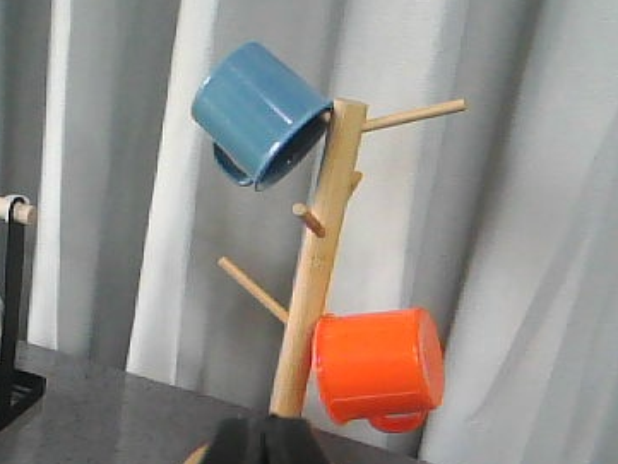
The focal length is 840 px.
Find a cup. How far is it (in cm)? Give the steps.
Pixel: (259, 112)
Endpoints: (206, 79), (302, 156)
Size in pixels = √((302 − 206)² + (156 − 79)²) = 123 px
Physical size ≈ 7.9 cm
Distance = focal length × physical size ÷ size in pixels = 840 × 7.9 ÷ 123 = 54.0 cm
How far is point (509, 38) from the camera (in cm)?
61.7
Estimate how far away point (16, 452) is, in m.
0.617
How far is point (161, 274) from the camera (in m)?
0.734
